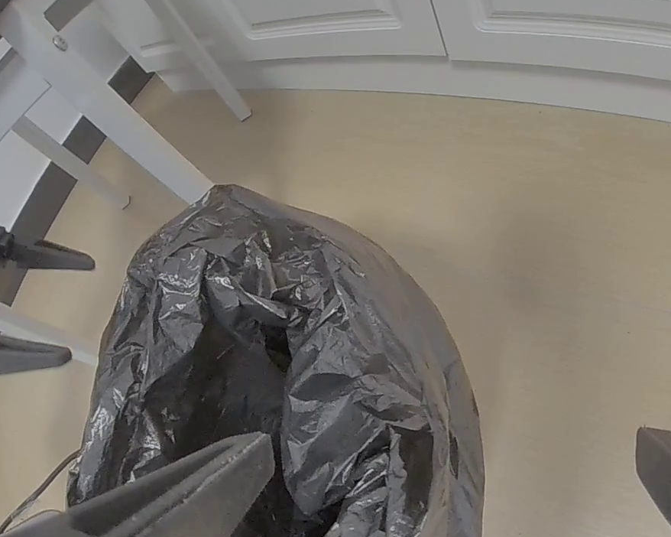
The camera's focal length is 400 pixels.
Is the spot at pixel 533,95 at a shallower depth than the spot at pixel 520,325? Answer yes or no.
No.
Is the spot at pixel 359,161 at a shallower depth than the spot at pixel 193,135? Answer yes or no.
Yes.
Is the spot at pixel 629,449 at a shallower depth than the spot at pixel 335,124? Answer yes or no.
Yes.
